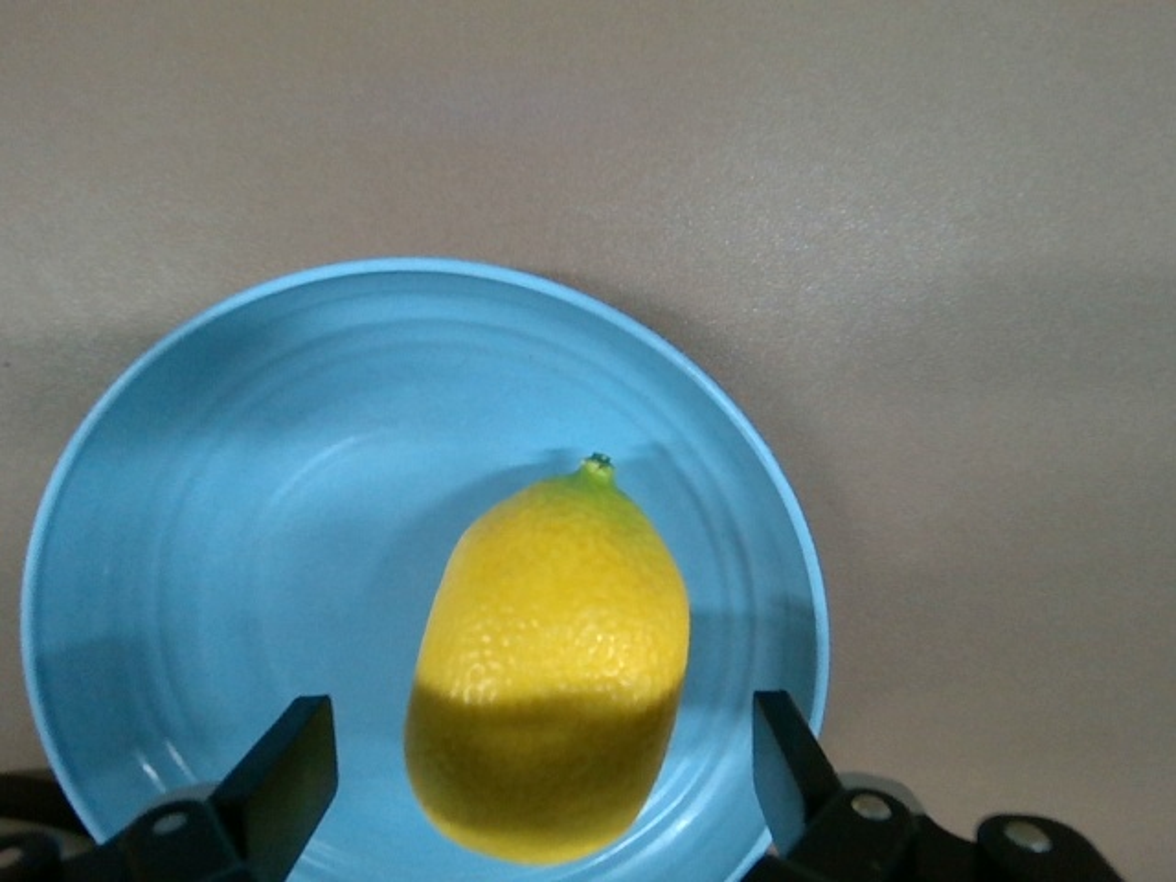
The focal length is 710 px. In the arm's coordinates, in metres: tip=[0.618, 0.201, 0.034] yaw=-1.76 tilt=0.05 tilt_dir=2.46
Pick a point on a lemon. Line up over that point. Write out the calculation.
Lemon: at (557, 634)
Where the gripper would land: (545, 702)
Gap right in the image ~ 0.005 m
Gap up in the image ~ 0.026 m
Image right, in the arm's axes = (cos(yaw), sin(yaw)) = (cos(-1.76), sin(-1.76)) = (-0.188, -0.982)
Image up, in the arm's axes = (-sin(yaw), cos(yaw)) = (0.982, -0.188)
Move = gap right * image right + gap up * image up = 0.005 * (-0.188, -0.982) + 0.026 * (0.982, -0.188) = (0.025, -0.010) m
Goal = tip + move = (0.618, 0.201) + (0.025, -0.010) = (0.643, 0.191) m
Distance to move = sqrt(0.025**2 + (-0.010)**2) = 0.027 m
Lined up already (within 0.02 m)? 0.027 >= 0.02, so no
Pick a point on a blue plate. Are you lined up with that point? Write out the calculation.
Blue plate: at (260, 506)
Where the gripper would land: (545, 702)
Gap right in the image ~ -0.077 m
Gap up in the image ~ 0.039 m
Image right, in the arm's axes = (cos(yaw), sin(yaw)) = (cos(-1.76), sin(-1.76)) = (-0.188, -0.982)
Image up, in the arm's axes = (-sin(yaw), cos(yaw)) = (0.982, -0.188)
Move = gap right * image right + gap up * image up = -0.077 * (-0.188, -0.982) + 0.039 * (0.982, -0.188) = (0.053, 0.068) m
Goal = tip + move = (0.618, 0.201) + (0.053, 0.068) = (0.671, 0.269) m
Distance to move = sqrt(0.053**2 + 0.068**2) = 0.086 m
Lined up (within 0.02 m)? 0.086 >= 0.02, so no
